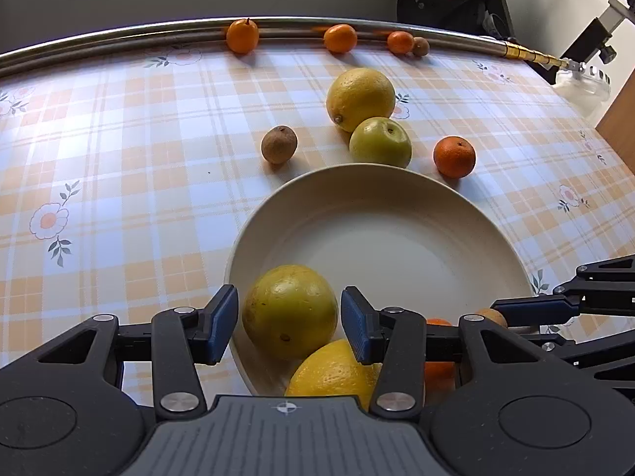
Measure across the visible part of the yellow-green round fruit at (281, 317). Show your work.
Physical span ≈ 4.4 cm
Opposite edges: (250, 339), (329, 285)
Span in pixels = √((329 - 250)² + (339 - 285)²) = 96 px
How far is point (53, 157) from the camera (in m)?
0.264
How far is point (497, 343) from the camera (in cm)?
7.9
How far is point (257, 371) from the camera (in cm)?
15.3
